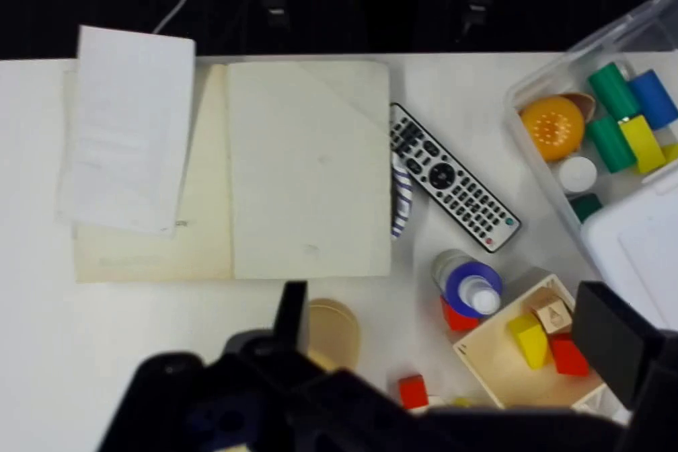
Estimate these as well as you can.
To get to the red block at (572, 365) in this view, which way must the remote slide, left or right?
right

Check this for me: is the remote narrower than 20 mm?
Nope.

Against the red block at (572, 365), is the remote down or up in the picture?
up

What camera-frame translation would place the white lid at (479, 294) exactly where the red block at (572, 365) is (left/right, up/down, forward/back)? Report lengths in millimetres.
143 right; 94 down; 150 forward

